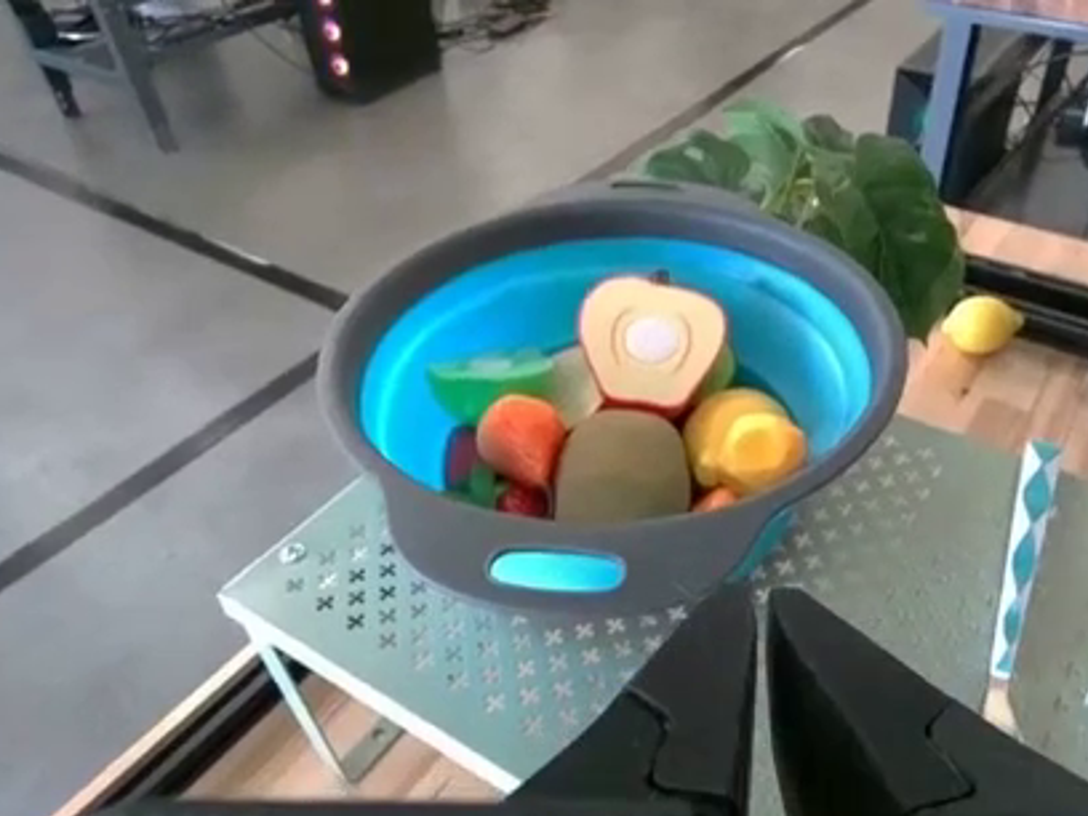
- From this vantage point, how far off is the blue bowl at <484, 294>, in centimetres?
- Close to 35.3 centimetres.
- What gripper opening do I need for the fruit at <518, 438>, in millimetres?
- That'd be about 30 millimetres.
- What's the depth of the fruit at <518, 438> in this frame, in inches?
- Approximately 11.8 inches.
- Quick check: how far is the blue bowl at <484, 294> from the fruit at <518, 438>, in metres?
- About 0.085 metres, straight-line.
